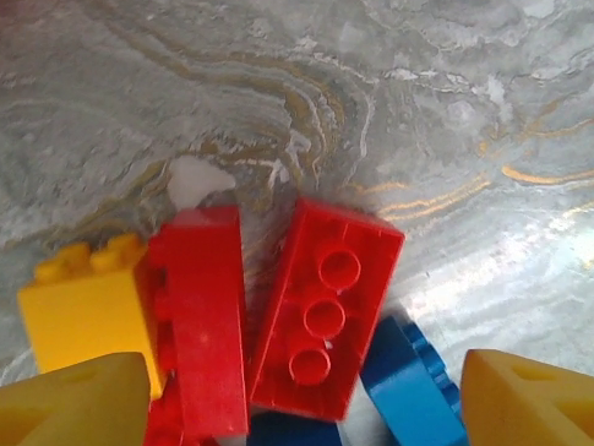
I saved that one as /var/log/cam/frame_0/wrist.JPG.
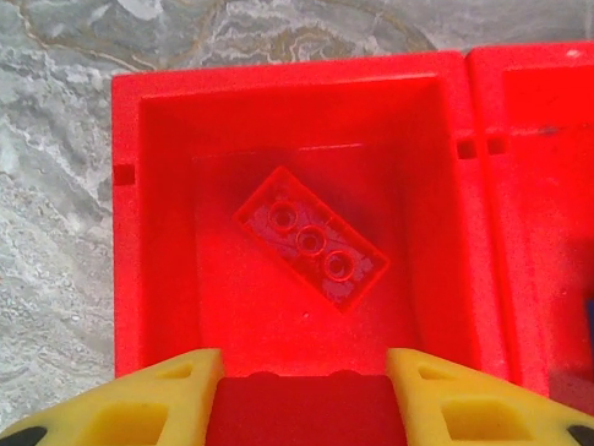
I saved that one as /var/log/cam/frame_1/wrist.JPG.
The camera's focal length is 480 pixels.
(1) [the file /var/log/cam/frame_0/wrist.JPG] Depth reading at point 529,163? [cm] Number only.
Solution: 16.6
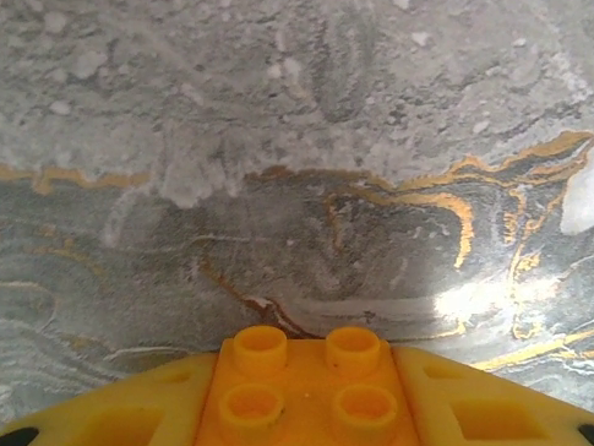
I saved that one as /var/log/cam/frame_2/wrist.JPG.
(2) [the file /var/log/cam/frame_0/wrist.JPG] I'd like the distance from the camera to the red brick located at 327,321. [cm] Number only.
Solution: 14.9
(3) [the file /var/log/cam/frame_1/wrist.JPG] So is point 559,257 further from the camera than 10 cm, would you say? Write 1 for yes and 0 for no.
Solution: 1
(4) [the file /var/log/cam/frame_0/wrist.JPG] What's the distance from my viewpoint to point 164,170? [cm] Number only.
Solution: 15.6
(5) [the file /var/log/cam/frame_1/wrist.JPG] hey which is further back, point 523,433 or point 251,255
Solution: point 251,255
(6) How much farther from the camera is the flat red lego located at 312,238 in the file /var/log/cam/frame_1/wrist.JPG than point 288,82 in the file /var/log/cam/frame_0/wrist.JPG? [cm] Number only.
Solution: 5.1
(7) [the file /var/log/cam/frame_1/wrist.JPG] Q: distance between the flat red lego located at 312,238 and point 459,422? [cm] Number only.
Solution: 13.5
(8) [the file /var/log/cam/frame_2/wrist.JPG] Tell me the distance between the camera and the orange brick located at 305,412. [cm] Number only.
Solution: 7.6
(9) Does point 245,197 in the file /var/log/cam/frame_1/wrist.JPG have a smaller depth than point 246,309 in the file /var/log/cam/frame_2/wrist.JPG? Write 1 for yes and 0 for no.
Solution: 0
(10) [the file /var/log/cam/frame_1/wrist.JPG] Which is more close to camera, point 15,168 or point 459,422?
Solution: point 459,422
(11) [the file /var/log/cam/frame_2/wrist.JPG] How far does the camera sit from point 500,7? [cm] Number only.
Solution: 7.8
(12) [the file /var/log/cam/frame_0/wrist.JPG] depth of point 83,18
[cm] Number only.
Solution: 14.4
